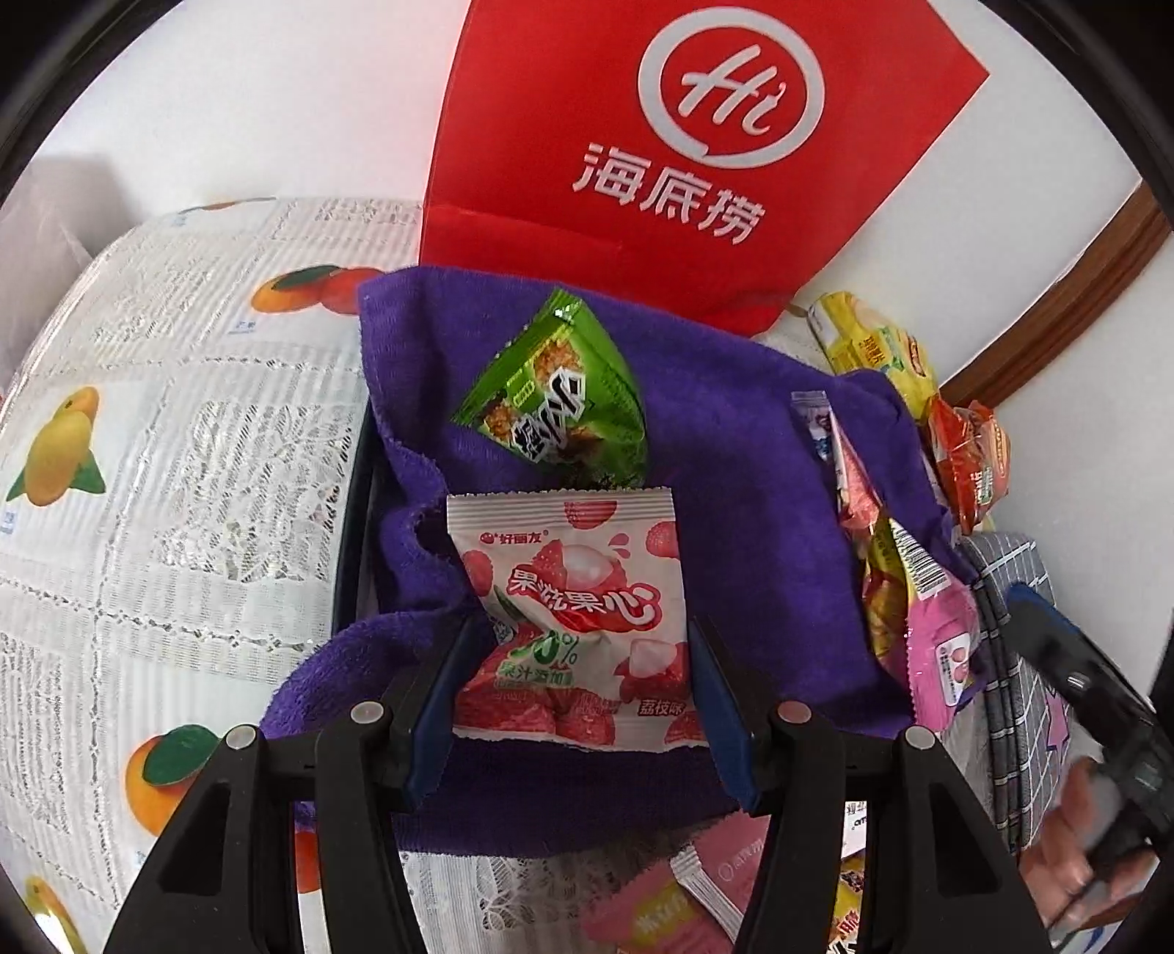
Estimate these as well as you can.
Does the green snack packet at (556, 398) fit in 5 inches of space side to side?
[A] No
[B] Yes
[B] Yes
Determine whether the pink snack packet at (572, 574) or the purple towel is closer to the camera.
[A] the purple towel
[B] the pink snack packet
[B] the pink snack packet
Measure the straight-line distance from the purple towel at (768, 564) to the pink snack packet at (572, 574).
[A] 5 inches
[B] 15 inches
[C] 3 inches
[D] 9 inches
[A] 5 inches
